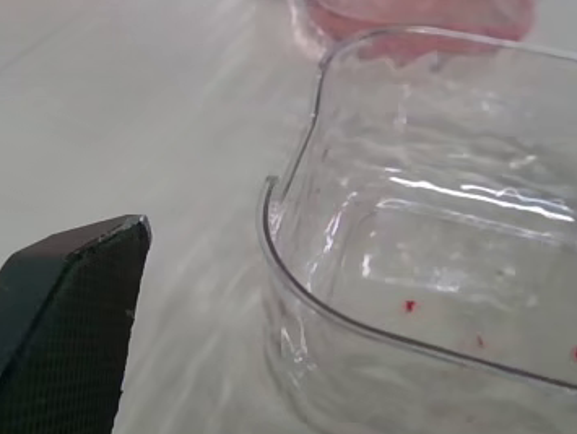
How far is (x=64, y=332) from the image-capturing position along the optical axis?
0.071 m

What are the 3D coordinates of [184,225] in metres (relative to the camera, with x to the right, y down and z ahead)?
(-0.042, 0.003, 0.262)

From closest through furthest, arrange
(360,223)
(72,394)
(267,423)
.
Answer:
(72,394), (267,423), (360,223)

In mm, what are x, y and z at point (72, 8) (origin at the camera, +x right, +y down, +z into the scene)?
(-133, -128, 392)

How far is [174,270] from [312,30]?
0.679 ft

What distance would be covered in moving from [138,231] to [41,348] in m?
0.033

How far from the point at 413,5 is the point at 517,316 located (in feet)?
0.603

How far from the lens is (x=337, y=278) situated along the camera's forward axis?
250 millimetres

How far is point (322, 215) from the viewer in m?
0.272

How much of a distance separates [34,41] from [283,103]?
0.149m

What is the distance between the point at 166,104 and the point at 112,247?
24.9 cm

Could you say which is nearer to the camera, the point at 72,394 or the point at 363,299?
the point at 72,394

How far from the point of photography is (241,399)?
21.0 centimetres

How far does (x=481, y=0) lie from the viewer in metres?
0.342

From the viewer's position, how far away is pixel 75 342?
0.242 ft

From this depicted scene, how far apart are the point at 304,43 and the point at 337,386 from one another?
231 millimetres

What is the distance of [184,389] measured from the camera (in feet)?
0.691

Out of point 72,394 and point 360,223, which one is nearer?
point 72,394

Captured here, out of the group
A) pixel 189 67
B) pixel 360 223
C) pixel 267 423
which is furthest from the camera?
pixel 189 67

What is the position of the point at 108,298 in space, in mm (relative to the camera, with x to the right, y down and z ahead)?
(-23, 10, 84)

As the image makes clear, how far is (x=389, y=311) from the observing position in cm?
24.1

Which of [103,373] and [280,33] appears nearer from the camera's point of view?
[103,373]

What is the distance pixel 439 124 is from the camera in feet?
1.003
